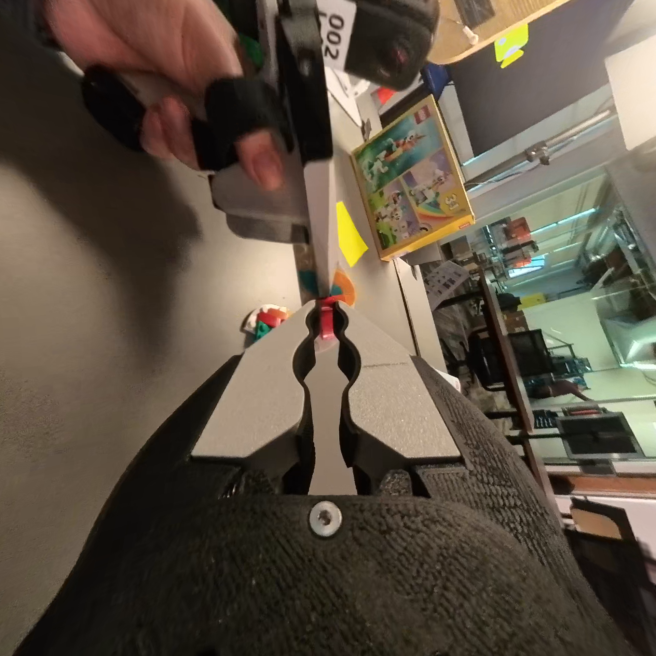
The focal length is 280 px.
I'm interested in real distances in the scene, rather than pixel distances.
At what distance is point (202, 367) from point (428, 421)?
13.2 centimetres

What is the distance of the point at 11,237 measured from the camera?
0.111 meters

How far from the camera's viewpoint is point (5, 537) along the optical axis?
0.090 meters

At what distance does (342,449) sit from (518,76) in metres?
2.258

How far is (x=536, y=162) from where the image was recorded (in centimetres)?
424.6

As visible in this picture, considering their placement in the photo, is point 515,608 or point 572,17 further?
point 572,17

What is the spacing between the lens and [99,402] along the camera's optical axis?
4.67 inches

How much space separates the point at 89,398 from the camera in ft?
0.383

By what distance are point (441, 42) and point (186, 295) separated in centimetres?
54.5

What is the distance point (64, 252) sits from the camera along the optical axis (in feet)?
0.405

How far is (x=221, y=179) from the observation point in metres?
0.134

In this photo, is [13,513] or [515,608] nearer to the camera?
[515,608]

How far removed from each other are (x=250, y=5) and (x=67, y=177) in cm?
13.3

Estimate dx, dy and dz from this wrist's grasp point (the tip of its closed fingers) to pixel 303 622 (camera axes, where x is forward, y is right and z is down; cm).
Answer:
(-11.4, -0.3, 5.6)

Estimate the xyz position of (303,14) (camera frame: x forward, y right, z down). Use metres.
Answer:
(0.115, -0.010, -0.131)

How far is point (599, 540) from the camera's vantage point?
133.7 centimetres

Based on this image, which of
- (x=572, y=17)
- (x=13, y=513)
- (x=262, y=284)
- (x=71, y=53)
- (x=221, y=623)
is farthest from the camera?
(x=572, y=17)

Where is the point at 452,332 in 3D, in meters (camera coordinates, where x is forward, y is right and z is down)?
(4.127, 1.873, 0.069)

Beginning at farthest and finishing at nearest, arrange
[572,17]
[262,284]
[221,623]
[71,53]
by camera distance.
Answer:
[572,17]
[262,284]
[71,53]
[221,623]

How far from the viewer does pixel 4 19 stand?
0.424ft

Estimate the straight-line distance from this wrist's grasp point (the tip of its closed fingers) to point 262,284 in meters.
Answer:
0.087

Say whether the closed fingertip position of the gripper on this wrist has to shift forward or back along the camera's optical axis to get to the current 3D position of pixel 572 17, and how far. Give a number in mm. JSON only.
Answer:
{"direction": "forward", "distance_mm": 1130}

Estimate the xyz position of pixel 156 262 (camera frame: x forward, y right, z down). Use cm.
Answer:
(15.5, -9.7, -3.7)

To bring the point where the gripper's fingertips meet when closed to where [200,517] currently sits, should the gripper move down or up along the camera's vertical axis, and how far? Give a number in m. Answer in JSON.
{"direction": "down", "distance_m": 0.048}

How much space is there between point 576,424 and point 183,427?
2222mm

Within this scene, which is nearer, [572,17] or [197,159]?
[197,159]

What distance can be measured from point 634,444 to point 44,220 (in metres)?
2.267
